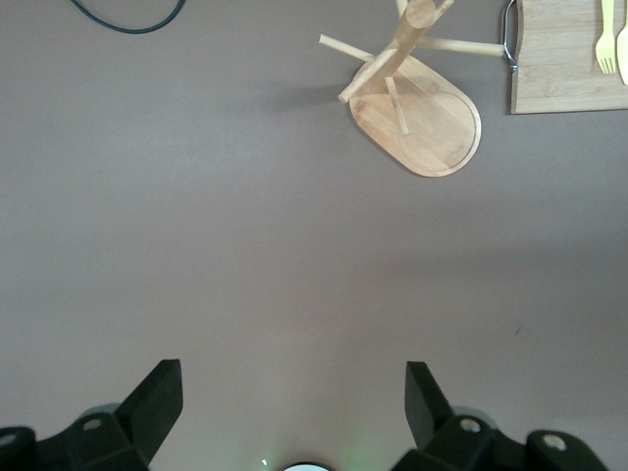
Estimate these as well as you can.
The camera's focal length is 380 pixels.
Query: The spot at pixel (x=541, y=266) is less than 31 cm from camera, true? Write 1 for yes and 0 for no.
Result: 0
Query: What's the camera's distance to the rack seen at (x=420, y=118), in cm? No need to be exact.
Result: 58
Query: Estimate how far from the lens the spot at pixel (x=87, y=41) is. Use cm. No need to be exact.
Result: 58
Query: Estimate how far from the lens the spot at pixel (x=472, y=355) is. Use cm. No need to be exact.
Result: 66
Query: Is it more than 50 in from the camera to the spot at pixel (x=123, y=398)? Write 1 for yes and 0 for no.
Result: 0
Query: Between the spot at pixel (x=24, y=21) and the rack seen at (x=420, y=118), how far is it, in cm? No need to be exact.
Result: 62
